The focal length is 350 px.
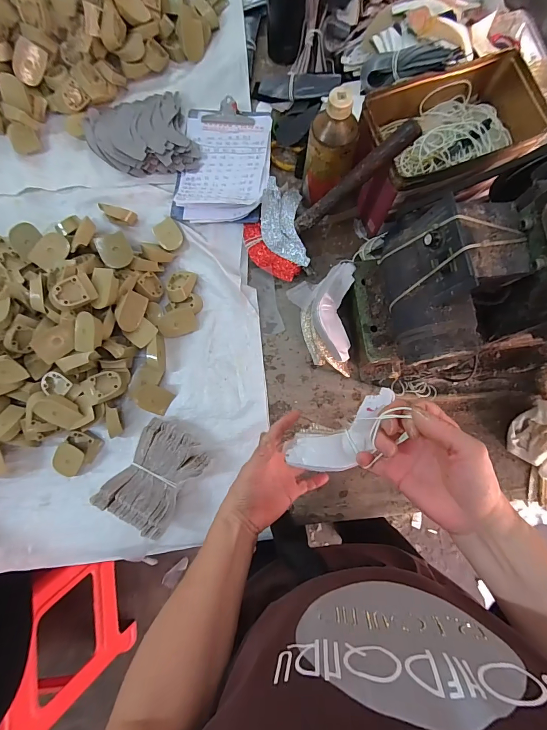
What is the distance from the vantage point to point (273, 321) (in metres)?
0.568

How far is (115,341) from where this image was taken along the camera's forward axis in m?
0.530

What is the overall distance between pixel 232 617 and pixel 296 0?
2.799ft

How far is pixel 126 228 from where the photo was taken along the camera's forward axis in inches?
23.19

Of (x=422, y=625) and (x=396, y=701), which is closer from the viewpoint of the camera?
(x=396, y=701)

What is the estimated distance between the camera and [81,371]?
0.503 metres

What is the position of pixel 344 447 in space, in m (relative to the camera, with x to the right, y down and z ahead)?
(0.074, 0.087, 0.371)

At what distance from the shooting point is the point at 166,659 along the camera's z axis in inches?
11.05

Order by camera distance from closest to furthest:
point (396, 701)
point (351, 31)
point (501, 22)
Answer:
point (396, 701)
point (351, 31)
point (501, 22)

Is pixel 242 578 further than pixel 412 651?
Yes

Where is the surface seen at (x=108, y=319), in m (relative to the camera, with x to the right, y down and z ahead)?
(-0.240, -0.066, 0.513)

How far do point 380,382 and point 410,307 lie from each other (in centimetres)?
16.2

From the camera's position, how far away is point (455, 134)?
492 mm

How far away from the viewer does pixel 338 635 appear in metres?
0.227

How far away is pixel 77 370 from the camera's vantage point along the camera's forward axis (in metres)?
0.498

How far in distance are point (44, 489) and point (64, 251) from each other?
36.5 centimetres

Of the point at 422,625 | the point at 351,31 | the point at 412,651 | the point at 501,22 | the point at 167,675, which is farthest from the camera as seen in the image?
the point at 501,22

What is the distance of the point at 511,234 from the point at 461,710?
39.4 centimetres

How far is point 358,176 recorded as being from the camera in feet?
1.522

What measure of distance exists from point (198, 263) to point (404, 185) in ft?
1.071

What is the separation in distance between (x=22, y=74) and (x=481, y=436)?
94.1cm

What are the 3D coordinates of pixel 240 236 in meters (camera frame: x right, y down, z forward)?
(-0.054, -0.214, 0.587)
